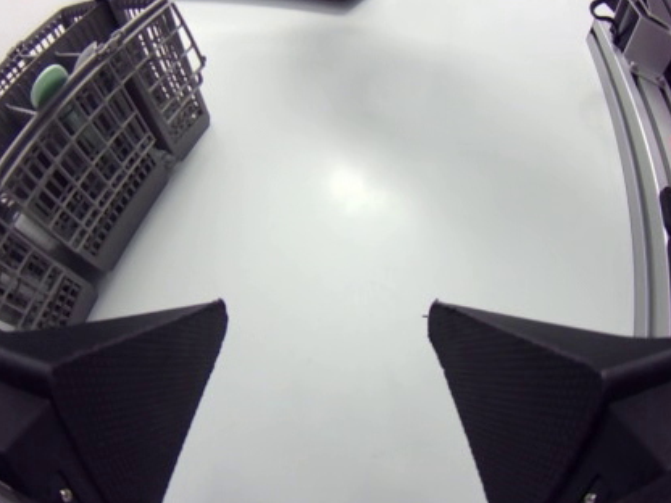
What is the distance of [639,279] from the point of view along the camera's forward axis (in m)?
0.19

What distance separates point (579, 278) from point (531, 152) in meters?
0.10

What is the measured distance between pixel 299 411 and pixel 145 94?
0.670 feet

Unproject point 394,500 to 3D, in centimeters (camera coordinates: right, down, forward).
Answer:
(3.1, 13.0, 15.6)

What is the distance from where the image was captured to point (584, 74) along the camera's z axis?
0.29 meters

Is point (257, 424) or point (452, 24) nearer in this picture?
point (257, 424)

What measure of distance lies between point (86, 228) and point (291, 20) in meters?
0.30

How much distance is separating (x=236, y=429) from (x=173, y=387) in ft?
0.40

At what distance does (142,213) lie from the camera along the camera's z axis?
23.1 cm

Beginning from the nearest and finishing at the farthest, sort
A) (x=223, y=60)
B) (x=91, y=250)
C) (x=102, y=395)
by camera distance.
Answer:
(x=102, y=395)
(x=91, y=250)
(x=223, y=60)

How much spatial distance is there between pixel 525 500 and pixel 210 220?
0.23 meters

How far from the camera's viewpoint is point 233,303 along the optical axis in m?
0.21

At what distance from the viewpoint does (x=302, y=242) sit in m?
0.22

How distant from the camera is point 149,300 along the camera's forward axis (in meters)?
0.21

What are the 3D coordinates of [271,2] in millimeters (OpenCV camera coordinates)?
(-77, -299, 362)

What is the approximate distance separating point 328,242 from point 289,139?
90 mm

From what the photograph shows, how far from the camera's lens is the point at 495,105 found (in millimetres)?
268

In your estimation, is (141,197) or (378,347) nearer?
(378,347)

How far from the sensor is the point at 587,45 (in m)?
0.32

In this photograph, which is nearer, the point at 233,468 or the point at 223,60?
the point at 233,468

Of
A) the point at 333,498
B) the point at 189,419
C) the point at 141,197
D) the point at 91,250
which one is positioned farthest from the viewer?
the point at 141,197

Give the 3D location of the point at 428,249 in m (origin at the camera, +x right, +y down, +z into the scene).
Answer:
(0.056, -0.001, 0.216)

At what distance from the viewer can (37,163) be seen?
0.13m
